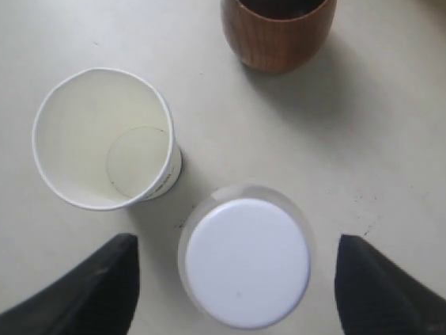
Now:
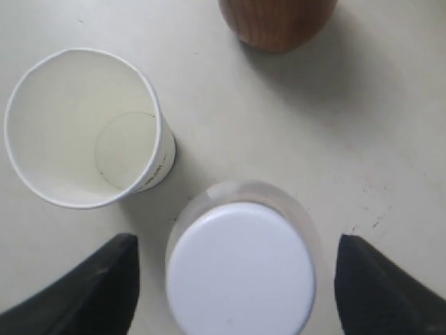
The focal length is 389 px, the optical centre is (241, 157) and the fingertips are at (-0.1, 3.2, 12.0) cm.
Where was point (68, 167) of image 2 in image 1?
[83, 175]
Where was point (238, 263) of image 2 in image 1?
[245, 247]
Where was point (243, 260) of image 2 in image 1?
[249, 245]
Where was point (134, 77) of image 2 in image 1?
[149, 94]
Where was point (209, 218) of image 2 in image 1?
[220, 210]
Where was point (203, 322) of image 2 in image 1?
[215, 295]
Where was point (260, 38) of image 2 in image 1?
[261, 61]
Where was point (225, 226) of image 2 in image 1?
[234, 215]
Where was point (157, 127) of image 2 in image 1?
[170, 138]
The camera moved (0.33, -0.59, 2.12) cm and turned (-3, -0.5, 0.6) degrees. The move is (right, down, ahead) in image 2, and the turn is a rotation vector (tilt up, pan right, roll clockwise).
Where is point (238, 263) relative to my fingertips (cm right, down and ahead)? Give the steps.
Same point in image 1: (245, 247)
Lens distortion: small
With the camera's turn undone = (245, 247) rotated by (3, 0.5, -0.6) degrees = (249, 226)
Parallax in y = 226 - 263 = -37 px
Pixels from centre = 226 - 157 = 69 px
Depth = (focal length * move down - pixels from centre * move ahead) / parallax = (389 * (-0.59) - 69 * 2.12) / (-37) = (-229.51 - 146.28) / (-37) = -375.79 / (-37) = 10.2 cm
Right of the camera = (x - centre x) * depth / focal length = (238 - 241) * 10.2 / 389 = -0.1 cm
Down from the camera = (y - centre y) * depth / focal length = (263 - 157) * 10.2 / 389 = 2.8 cm
From the fingertips = (right, down, depth) - fingertips = (-0.1, 2.8, 10.2) - (-0.1, 3.2, 12.0) = (0.0, -0.4, -1.8) cm
Between the fingers? maybe
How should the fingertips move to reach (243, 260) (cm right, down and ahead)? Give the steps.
Same point in image 1: (249, 245)
Lens distortion: small
With the camera's turn undone = (249, 245) rotated by (3, 0.5, -0.6) degrees = (253, 224)
Parallax in y = 224 - 260 = -36 px
Pixels from centre = 224 - 157 = 67 px
Depth = (focal length * move down - pixels from centre * move ahead) / parallax = (389 * (-0.59) - 67 * 2.12) / (-36) = (-229.51 - 142.04) / (-36) = -371.55 / (-36) = 10.3 cm
Right of the camera = (x - centre x) * depth / focal length = (243 - 241) * 10.3 / 389 = 0.1 cm
Down from the camera = (y - centre y) * depth / focal length = (260 - 157) * 10.3 / 389 = 2.7 cm
From the fingertips = (right, down, depth) - fingertips = (0.1, 2.7, 10.3) - (-0.1, 3.2, 12.0) = (0.2, -0.5, -1.7) cm
Between the fingers? maybe
